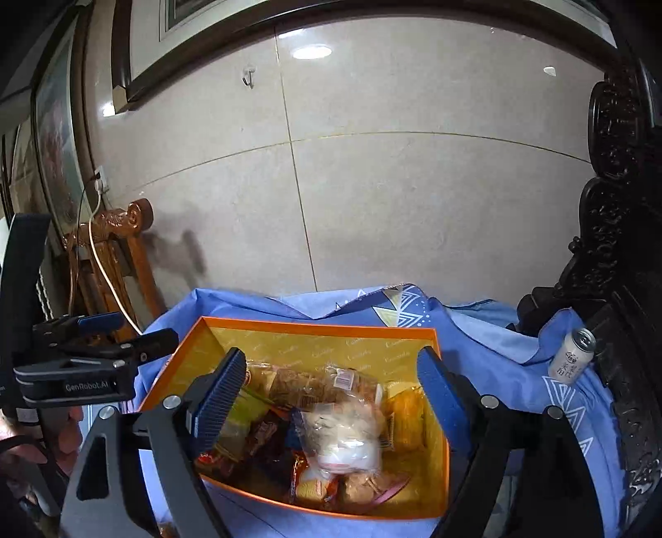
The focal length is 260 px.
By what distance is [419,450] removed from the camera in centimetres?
23.4

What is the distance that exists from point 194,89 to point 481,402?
0.56 meters

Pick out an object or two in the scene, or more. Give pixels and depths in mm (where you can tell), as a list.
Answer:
- orange box (315, 330): 322 mm
- drink can (573, 352)

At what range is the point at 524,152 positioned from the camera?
0.26 meters

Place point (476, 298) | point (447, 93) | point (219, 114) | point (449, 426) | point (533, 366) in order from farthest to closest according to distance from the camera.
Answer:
1. point (476, 298)
2. point (219, 114)
3. point (533, 366)
4. point (447, 93)
5. point (449, 426)

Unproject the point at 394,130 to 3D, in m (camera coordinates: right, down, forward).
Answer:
(0.088, -0.215, 0.309)

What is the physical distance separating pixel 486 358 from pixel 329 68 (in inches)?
19.84

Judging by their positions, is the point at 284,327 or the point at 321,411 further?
the point at 284,327

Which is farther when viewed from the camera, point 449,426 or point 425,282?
point 425,282

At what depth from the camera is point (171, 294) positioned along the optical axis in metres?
0.67

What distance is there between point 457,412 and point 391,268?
1.239ft

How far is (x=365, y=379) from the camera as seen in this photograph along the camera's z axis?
335mm

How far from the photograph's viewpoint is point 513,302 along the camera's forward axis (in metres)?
0.40

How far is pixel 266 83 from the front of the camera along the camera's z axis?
0.30m

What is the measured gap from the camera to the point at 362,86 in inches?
11.08

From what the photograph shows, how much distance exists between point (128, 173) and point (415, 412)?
0.80 m

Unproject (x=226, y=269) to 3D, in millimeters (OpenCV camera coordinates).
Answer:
(-242, -28, 545)

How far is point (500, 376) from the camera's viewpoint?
31.0cm
